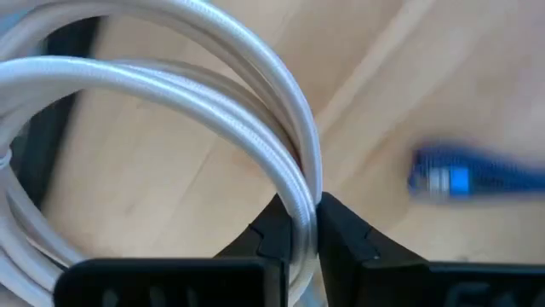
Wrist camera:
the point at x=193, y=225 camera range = 23.1 centimetres
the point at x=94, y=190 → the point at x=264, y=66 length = 22.0 centimetres
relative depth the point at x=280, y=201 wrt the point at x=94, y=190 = -13.9 centimetres
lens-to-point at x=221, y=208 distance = 22.0 centimetres
